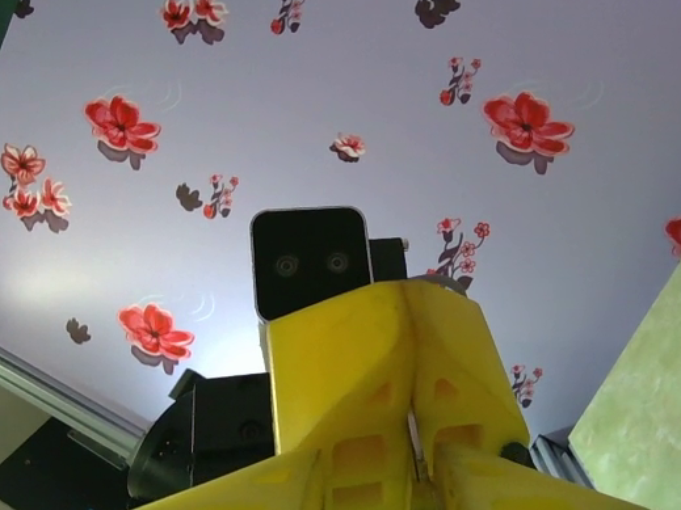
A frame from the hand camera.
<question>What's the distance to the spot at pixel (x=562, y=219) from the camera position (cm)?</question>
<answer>approx. 64.4 centimetres</answer>
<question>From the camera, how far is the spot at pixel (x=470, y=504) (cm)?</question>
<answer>approx. 6.6 centimetres</answer>
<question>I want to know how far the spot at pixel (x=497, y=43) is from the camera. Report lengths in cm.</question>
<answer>approx. 64.3 centimetres</answer>
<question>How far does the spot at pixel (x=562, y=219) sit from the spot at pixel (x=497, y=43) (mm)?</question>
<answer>approx. 238 millimetres</answer>
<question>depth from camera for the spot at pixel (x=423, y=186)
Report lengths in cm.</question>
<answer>approx. 67.3 centimetres</answer>
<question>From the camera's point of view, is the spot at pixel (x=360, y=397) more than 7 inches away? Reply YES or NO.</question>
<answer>NO</answer>
